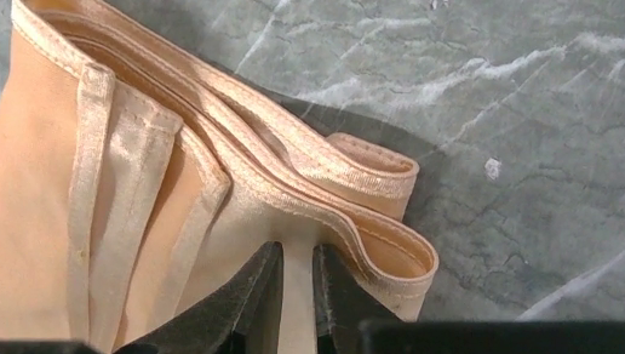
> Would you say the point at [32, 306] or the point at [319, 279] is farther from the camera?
The point at [32, 306] lies farther out.
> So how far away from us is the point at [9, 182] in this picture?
The depth is 196 mm.
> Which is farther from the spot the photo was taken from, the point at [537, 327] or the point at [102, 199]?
The point at [102, 199] is deeper.
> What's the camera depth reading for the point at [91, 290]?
Estimated at 187 mm.
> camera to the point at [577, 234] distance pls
About 123 mm.
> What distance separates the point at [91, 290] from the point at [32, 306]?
My estimate is 37 mm.
